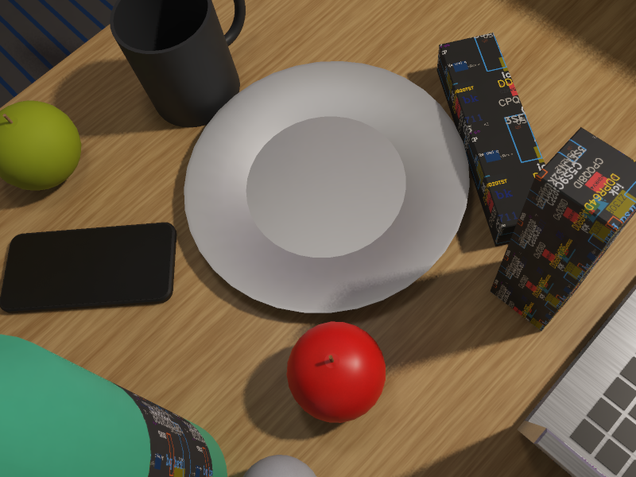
**Question:** Work out how far the box at (566, 226) is from the camera's viewpoint. [cm] Digits only.
**Answer:** 33.8

**Question:** Work out how far the phone at (90, 268) is from the camera's viewpoint. [cm] Digits only.
**Answer:** 52.2

**Question:** Work out how far the plate at (327, 187) is from the camera's viewpoint. [cm] Digits only.
**Answer:** 53.3

**Question:** Work out how far the surface at (169, 112) is from the camera's viewpoint. [cm] Digits only.
**Answer:** 56.2

**Question:** Work out how far the surface at (37, 120) is from the camera's viewpoint. [cm] Digits only.
**Answer:** 51.7

**Question:** Work out how far the surface at (44, 160) is from the camera's viewpoint. [cm] Digits only.
**Answer:** 51.9

